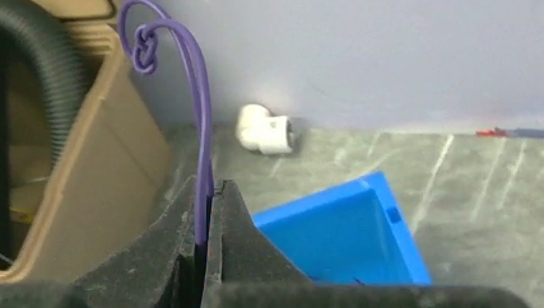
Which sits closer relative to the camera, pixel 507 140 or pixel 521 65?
pixel 521 65

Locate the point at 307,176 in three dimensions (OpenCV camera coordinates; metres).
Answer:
(0.034, 0.021, 0.556)

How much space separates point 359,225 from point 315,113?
16.7 cm

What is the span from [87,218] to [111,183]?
0.04m

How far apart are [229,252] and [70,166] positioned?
0.35 meters

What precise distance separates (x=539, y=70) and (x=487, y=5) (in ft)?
0.28

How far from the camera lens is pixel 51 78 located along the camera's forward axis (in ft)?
1.47

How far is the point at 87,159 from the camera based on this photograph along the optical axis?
0.43 metres

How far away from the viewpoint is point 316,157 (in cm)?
56.4

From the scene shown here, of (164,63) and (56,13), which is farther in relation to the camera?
(164,63)

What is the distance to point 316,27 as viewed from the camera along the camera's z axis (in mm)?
472

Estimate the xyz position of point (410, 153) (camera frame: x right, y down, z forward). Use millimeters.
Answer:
(132, -1, 542)

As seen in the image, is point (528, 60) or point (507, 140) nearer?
point (528, 60)

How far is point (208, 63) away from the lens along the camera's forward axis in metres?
0.55

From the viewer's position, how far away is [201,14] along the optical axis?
48.9 cm

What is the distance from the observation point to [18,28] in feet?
1.45

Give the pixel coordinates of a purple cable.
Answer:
(199, 91)

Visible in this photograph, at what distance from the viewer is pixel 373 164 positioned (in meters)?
0.54
